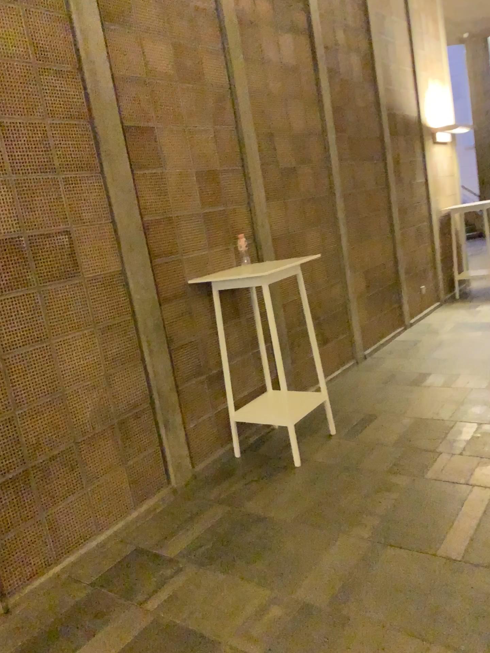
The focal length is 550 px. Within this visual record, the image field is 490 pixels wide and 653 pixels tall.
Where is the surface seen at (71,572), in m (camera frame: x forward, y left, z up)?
(2.56, 0.81, -1.15)

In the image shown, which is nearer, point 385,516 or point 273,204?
point 385,516

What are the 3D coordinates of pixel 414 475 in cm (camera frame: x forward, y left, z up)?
(290, -90, -79)

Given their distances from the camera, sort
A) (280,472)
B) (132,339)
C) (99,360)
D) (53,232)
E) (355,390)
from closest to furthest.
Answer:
(53,232) → (99,360) → (132,339) → (280,472) → (355,390)

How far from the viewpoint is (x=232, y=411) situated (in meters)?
3.53

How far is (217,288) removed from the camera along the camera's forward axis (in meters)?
3.08

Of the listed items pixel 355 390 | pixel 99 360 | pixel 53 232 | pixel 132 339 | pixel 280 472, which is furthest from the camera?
pixel 355 390

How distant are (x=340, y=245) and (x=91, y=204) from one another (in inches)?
102

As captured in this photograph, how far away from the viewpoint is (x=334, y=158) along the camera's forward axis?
475cm

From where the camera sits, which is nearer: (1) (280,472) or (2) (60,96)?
(2) (60,96)

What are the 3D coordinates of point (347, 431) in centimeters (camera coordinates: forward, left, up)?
(359, -67, -69)

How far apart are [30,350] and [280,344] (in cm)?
203

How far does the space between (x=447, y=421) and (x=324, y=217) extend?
2.02 m

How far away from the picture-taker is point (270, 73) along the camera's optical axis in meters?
4.12

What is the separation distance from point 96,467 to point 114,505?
25 cm

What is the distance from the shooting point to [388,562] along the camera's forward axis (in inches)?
89.0

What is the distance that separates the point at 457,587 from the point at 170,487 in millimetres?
1633

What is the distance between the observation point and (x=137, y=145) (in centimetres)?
299

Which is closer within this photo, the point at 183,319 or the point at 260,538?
the point at 260,538

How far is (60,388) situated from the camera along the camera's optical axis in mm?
2582

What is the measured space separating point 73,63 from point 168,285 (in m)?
1.25

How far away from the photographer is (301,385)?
430 cm

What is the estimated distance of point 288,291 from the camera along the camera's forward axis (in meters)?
4.06
